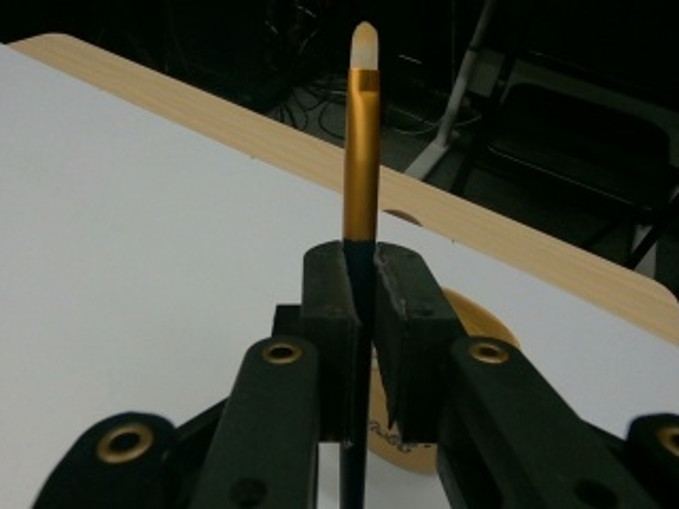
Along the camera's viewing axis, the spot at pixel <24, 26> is 1.31 meters out.
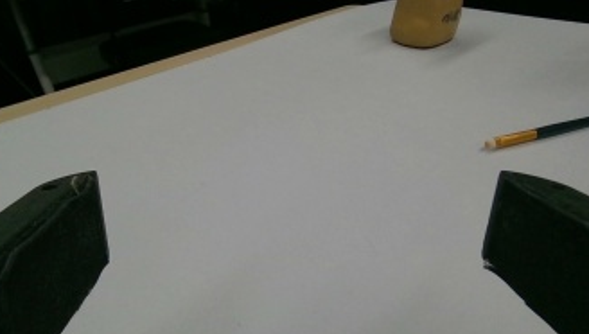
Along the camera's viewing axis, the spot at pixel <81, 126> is 0.35 meters out.
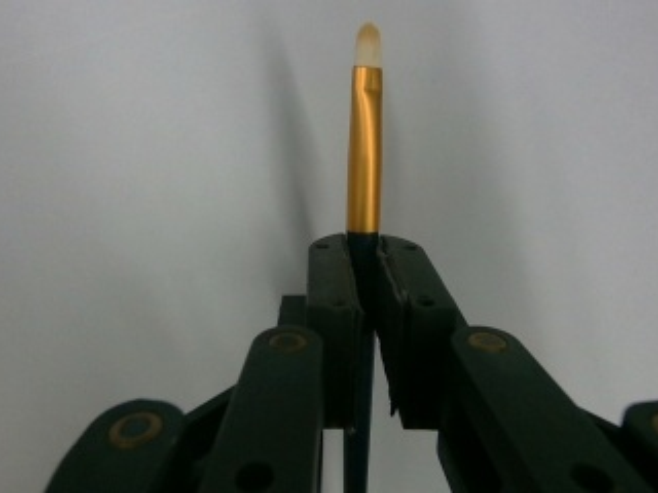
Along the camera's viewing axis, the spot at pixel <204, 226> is 0.12 meters out.
